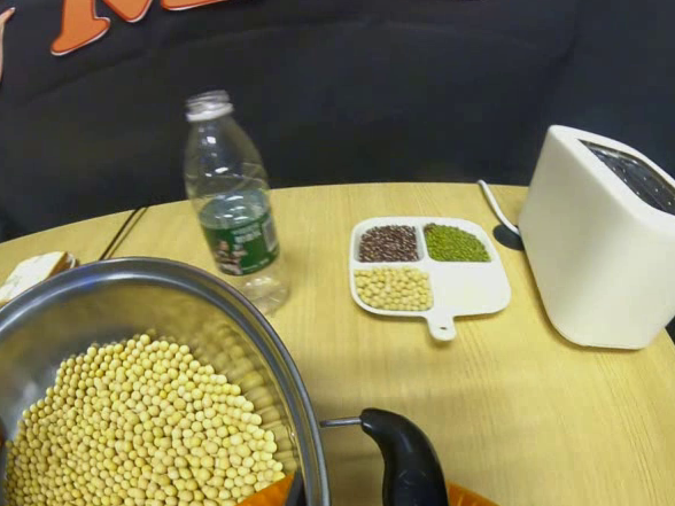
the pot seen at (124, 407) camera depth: 16.7 centimetres
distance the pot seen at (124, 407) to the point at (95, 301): 7.0 centimetres
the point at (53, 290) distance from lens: 17.4 centimetres
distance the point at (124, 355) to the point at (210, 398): 6.8 centimetres
